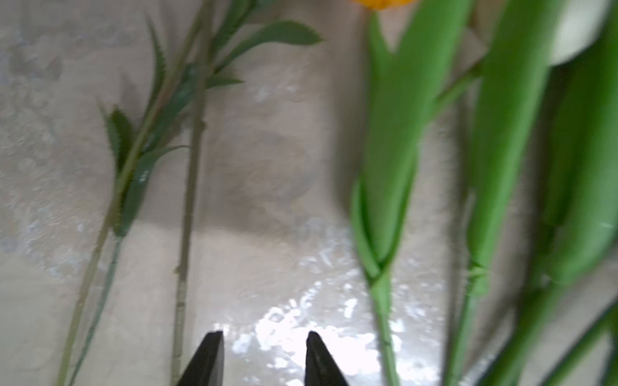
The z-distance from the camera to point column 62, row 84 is 11 centimeters.
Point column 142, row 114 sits 11 centimeters from the camera.
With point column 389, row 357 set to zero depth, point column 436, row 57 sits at -7 centimeters.
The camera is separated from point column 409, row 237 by 13 centimeters.
